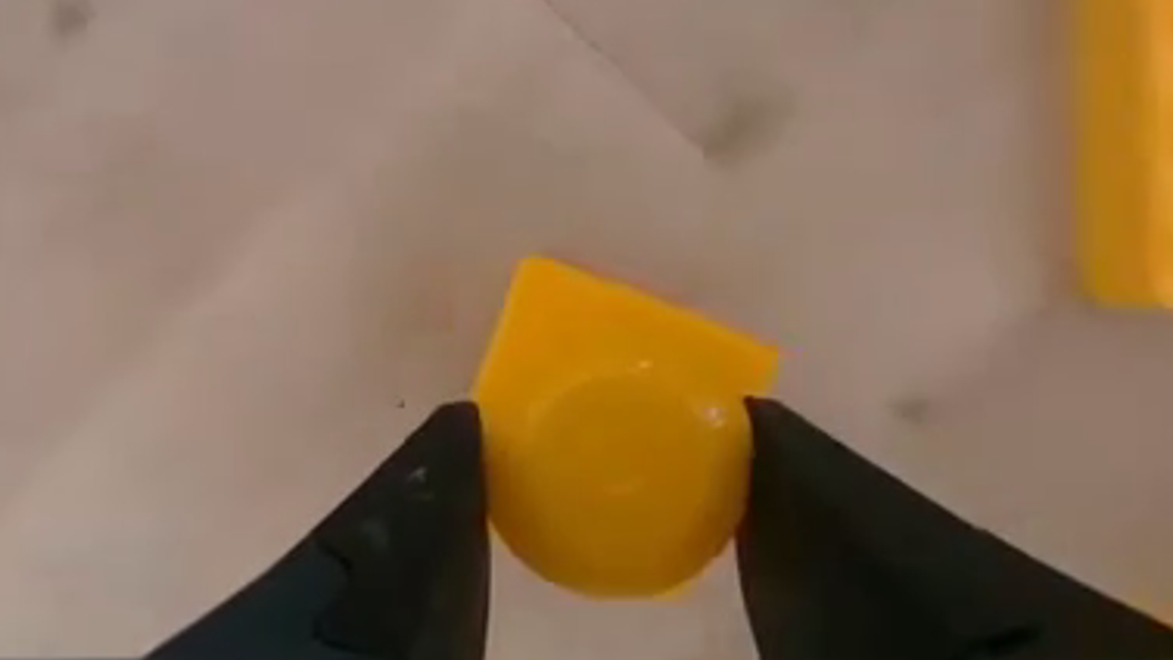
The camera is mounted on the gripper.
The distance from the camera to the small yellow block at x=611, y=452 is 9 cm.
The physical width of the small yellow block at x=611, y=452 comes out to 3 cm.
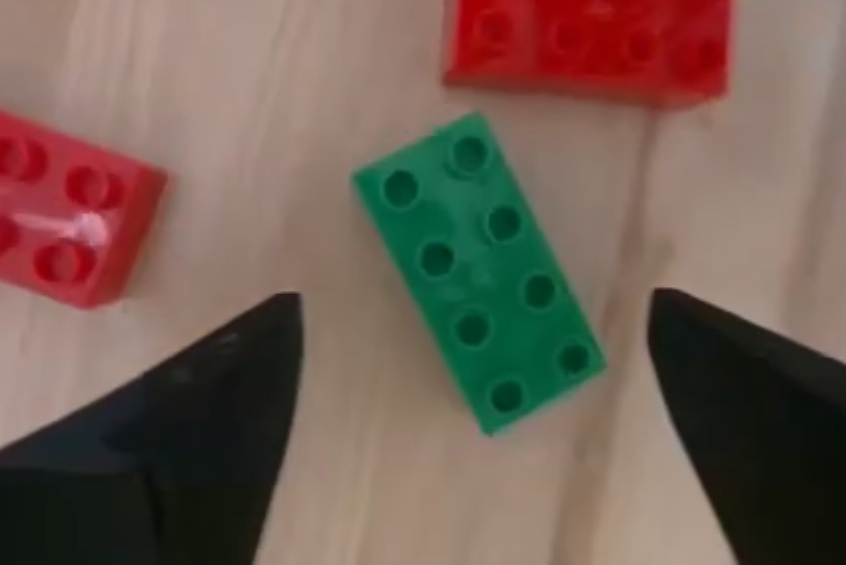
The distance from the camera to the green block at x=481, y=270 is 14 cm.
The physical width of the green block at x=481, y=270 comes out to 3 cm.
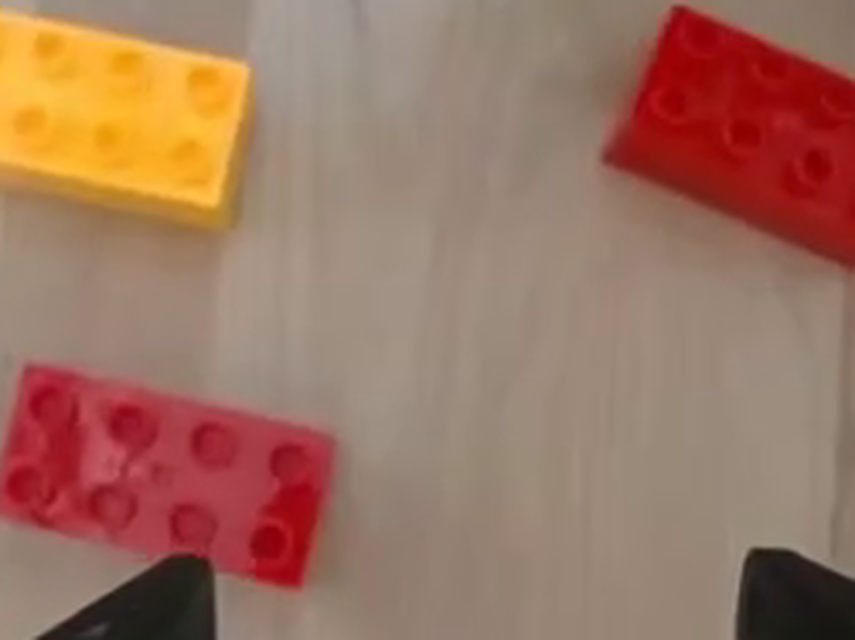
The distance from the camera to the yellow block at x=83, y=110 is 22 cm.
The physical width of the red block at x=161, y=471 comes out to 3 cm.
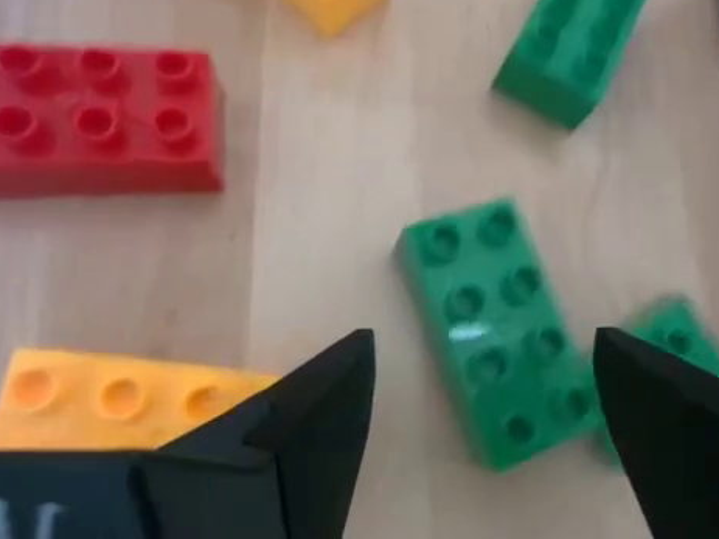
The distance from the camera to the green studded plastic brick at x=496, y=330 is 12 cm.
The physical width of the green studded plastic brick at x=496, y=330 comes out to 3 cm.
